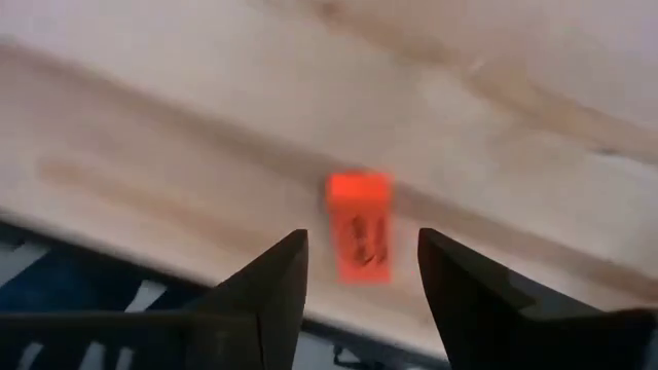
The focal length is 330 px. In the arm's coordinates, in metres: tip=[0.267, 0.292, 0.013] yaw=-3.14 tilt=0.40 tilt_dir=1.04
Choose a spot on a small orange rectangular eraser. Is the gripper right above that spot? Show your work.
Small orange rectangular eraser: at (357, 189)
Where the gripper would land: (375, 201)
Error right in the image ≈ -0.007 m
Error up in the image ≈ 0.004 m
Image right, in the arm's axes = (cos(yaw), sin(yaw)) = (cos(-3.14), sin(-3.14)) = (-1.000, -0.002)
Image up, in the arm's axes = (-sin(yaw), cos(yaw)) = (0.002, -1.000)
Move = error right * image right + error up * image up = -0.007 * (-1.000, -0.002) + 0.004 * (0.002, -1.000) = (0.007, -0.004) m
Target = tip + move = (0.267, 0.292) + (0.007, -0.004) = (0.274, 0.288) m
Distance to move = sqrt(0.007^2 + (-0.004)^2) = 0.008 m
Lined up (within 0.02 m)? 0.008 < 0.02, so yes
